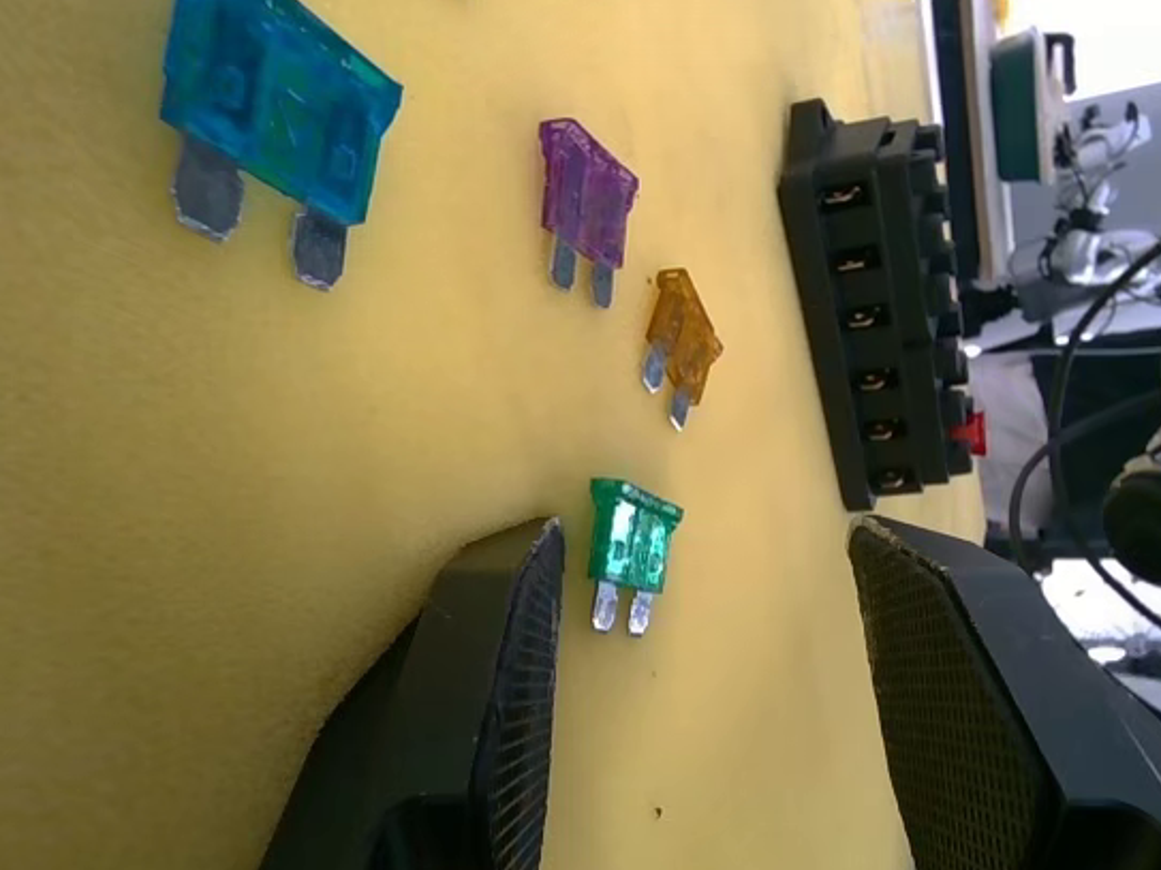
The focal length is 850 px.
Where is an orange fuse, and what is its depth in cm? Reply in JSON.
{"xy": [680, 332], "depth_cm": 13.7}
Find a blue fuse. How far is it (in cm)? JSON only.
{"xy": [274, 101], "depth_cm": 6.8}
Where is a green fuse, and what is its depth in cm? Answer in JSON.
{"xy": [633, 541], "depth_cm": 11.5}
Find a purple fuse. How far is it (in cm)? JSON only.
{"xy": [584, 193], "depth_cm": 11.1}
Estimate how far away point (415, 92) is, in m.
0.088
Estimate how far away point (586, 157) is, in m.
0.110
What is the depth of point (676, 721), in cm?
13.2
